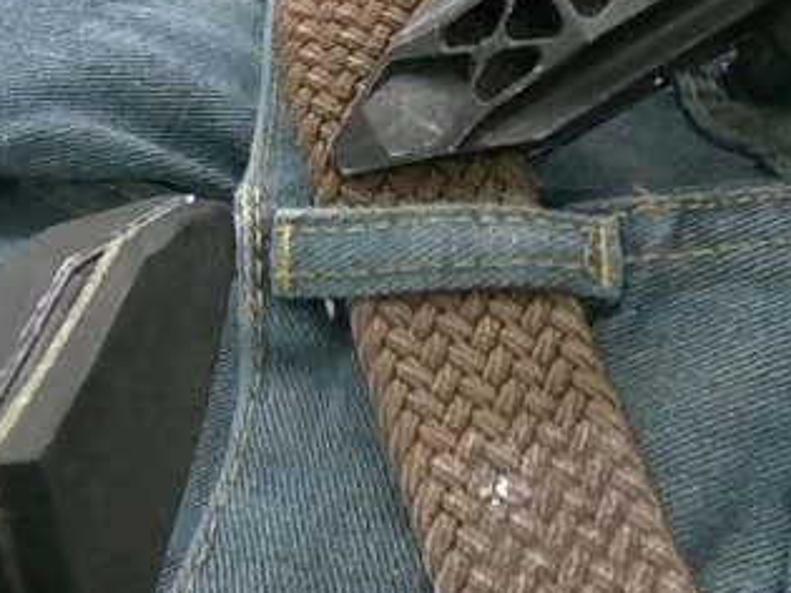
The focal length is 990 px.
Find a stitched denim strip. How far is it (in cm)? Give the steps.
Position in the image: (375, 250)
Edge pixels: (272, 251), (621, 254)
Size in the image = sqrt((621 - 272)**2 + (254 - 251)**2) = 349 px
Actual size ~ 4.3 cm
Distance = focal length * actual size / size in the image = 990 * 4.3 / 349 = 12.2 cm
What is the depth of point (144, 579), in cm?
7.5
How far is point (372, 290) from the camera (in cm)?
11.7
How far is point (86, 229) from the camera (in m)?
0.080
